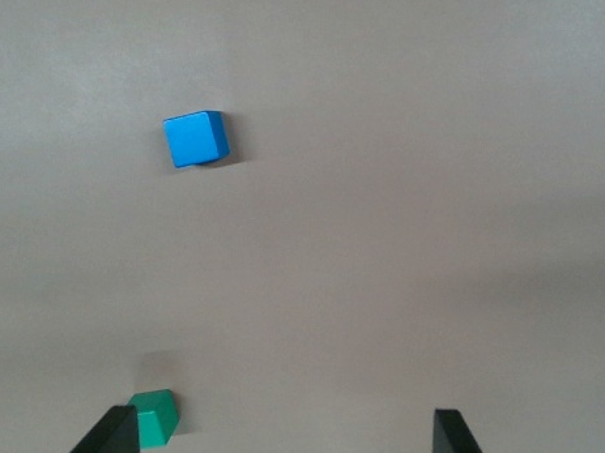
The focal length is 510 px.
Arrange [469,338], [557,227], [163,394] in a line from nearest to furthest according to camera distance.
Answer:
[557,227], [469,338], [163,394]

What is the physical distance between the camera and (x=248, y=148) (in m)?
0.562

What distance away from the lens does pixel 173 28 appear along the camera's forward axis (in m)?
0.541

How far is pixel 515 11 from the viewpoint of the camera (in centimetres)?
50.5

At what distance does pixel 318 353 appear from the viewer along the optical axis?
608 millimetres

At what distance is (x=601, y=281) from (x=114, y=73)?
58.9 cm

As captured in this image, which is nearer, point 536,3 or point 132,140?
point 536,3

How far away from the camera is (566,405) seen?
59.4 cm

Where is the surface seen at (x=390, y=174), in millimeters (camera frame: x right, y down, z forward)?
(96, -57, 553)

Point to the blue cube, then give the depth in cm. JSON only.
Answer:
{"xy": [194, 139], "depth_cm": 51.8}

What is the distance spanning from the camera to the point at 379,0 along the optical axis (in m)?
0.515

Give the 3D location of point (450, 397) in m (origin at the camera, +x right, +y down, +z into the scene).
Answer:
(0.181, 0.210, 0.606)

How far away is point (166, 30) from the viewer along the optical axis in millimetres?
542

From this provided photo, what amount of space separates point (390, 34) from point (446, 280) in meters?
0.275

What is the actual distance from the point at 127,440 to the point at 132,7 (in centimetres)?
50.8

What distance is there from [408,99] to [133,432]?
1.519ft

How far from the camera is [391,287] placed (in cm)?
58.2

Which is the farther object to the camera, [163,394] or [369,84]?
[163,394]
